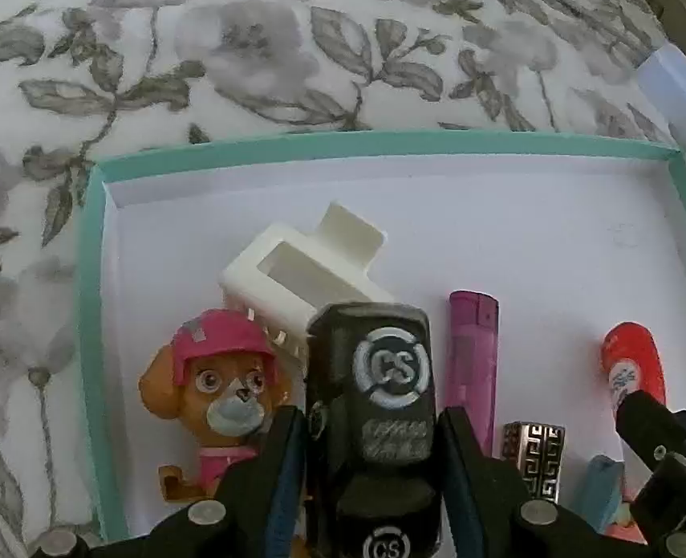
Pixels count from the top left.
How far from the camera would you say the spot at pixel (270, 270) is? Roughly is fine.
16 centimeters
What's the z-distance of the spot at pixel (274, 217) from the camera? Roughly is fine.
19 centimeters
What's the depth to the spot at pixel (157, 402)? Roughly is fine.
13 centimeters
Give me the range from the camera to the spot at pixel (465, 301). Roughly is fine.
19 centimeters
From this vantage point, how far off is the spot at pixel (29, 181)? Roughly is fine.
18 centimeters
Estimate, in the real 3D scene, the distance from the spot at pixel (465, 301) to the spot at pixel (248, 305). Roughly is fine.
8 centimeters
